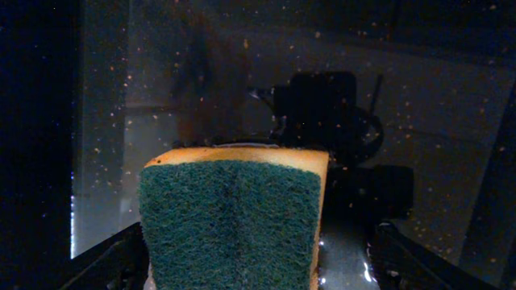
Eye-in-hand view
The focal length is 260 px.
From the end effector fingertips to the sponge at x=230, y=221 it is 2.4 centimetres.
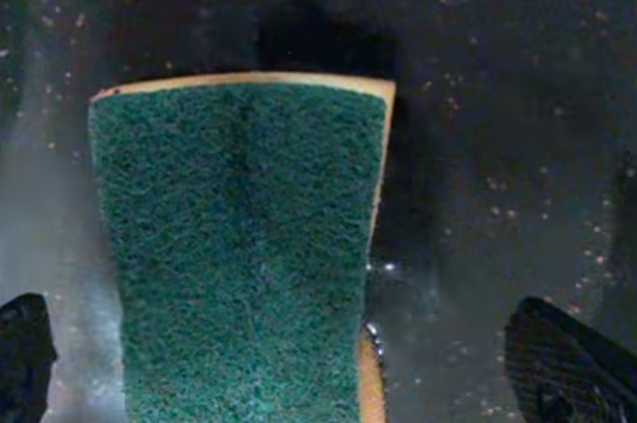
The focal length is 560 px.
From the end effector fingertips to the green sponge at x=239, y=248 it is 1.7 centimetres.
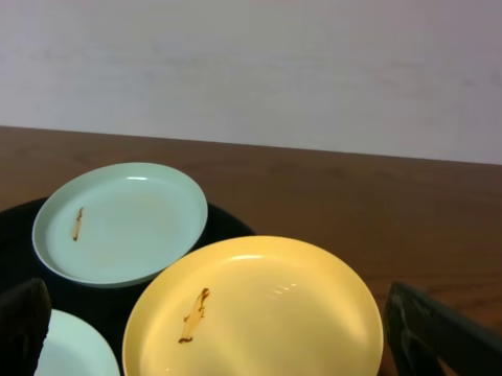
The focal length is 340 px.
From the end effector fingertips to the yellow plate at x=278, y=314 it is 20.2 centimetres.
